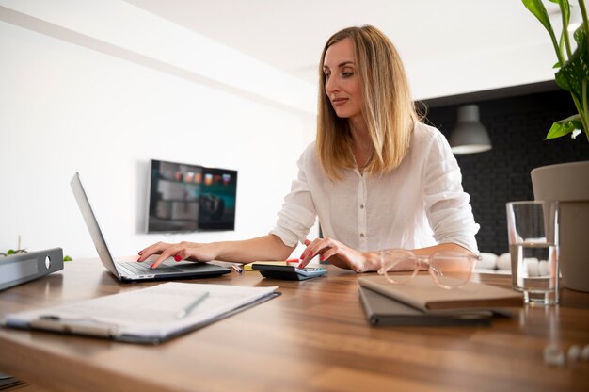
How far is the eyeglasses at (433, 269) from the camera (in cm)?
71.1
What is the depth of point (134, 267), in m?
1.03
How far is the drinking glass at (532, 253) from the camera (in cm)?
67.2
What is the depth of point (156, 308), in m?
0.55
